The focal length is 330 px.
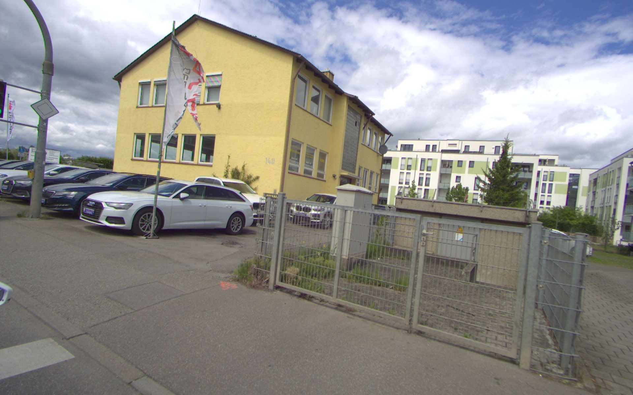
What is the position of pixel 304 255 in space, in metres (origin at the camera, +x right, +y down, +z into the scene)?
(-0.27, 0.93, 6.31)

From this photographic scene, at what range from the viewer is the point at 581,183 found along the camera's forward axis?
7803 centimetres

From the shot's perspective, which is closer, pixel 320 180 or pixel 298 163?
pixel 298 163

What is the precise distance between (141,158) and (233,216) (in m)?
14.6

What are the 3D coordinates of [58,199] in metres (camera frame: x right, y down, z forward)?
(-7.07, -0.19, 8.86)

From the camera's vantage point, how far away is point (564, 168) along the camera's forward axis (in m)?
78.3

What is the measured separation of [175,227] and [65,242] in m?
2.51

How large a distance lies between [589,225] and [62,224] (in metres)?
67.8

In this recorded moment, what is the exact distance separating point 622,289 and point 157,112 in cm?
2288

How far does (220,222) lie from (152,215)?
7.01ft

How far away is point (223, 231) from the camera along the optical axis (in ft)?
34.9

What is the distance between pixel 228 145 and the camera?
58.0 feet

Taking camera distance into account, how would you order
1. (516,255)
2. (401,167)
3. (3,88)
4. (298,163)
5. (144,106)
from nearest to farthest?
(3,88), (516,255), (298,163), (144,106), (401,167)

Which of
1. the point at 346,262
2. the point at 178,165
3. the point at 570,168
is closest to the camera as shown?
the point at 346,262

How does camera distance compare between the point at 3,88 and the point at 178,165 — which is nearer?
the point at 3,88

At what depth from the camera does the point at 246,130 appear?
1709 centimetres

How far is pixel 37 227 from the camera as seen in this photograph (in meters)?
7.39

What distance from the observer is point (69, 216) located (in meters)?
9.69

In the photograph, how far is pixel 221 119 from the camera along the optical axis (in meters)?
18.0

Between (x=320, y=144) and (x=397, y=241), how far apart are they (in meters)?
9.33

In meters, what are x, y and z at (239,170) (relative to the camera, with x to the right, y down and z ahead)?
(-4.12, -1.82, 17.02)

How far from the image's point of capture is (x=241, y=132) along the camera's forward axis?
1728 centimetres

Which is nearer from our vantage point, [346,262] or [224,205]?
[346,262]
